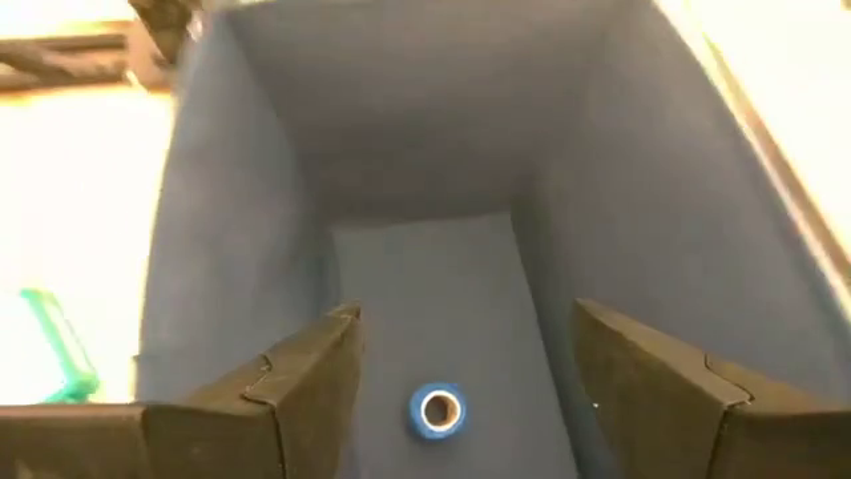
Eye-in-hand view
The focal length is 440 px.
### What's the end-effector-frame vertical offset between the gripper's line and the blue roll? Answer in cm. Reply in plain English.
18.8 cm down in the wrist view.

